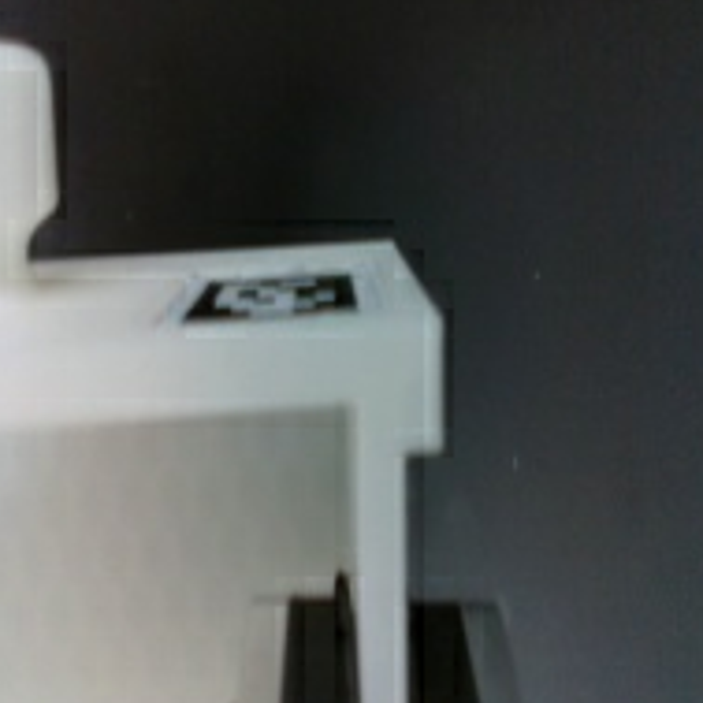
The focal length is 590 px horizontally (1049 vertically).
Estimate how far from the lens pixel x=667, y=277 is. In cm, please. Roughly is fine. 15 centimetres
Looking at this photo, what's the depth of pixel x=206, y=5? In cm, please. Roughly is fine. 14 centimetres
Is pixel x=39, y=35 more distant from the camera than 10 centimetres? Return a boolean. true
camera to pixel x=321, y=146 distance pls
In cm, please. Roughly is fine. 14 centimetres
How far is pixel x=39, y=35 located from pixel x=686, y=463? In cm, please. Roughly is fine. 18 centimetres
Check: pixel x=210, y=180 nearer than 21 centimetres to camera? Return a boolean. true
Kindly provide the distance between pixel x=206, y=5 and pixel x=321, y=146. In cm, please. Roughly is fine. 3 centimetres
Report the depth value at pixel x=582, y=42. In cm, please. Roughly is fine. 14 centimetres
